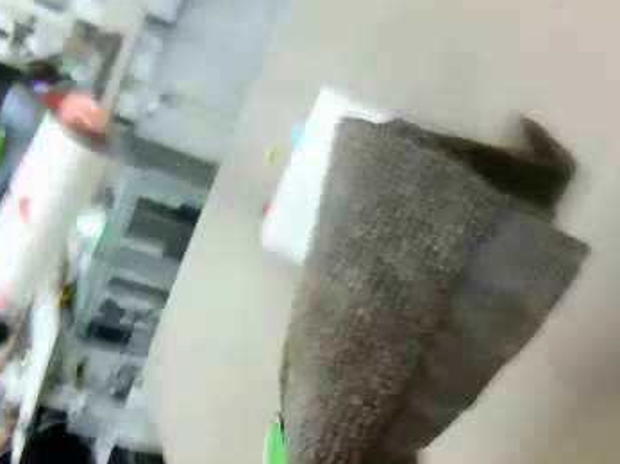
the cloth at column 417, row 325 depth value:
11 centimetres
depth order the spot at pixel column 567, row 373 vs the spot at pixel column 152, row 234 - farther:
the spot at pixel column 152, row 234
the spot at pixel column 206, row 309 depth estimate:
71 centimetres
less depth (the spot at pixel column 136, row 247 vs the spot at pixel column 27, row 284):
the spot at pixel column 27, row 284
